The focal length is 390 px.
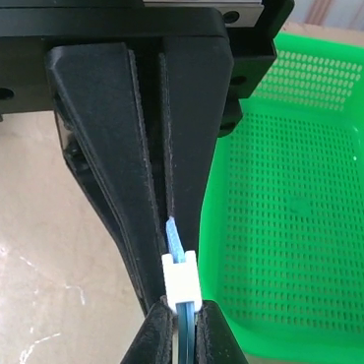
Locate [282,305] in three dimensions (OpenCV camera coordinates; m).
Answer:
(0.103, 0.127, 0.395)

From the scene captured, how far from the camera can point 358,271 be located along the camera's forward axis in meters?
0.42

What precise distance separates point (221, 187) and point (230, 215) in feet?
0.12

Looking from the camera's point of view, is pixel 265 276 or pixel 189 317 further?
pixel 265 276

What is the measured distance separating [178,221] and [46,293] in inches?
12.64

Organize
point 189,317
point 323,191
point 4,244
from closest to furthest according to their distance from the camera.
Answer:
point 189,317 < point 4,244 < point 323,191

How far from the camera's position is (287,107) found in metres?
0.54

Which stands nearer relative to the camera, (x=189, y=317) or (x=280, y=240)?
(x=189, y=317)

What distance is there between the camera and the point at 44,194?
43.4 centimetres

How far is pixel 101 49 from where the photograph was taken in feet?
0.32

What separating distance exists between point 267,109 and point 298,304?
0.27 metres

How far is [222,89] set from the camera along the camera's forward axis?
4.19 inches

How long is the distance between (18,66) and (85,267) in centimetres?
32.1

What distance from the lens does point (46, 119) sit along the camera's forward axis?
1.610 ft

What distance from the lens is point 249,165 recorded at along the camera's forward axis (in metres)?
0.48

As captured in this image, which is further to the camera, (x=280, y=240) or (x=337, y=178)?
(x=337, y=178)

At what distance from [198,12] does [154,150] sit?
0.04m

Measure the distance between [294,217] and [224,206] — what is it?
8.4 centimetres

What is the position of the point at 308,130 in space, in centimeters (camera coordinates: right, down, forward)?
(17.2, -7.0, 52.8)

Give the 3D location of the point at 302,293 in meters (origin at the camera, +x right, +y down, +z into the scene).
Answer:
(0.126, 0.117, 0.403)

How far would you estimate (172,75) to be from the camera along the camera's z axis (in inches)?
4.03

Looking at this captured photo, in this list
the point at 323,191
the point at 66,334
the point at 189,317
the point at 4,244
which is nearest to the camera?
the point at 189,317

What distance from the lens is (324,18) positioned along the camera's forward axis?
72.1cm
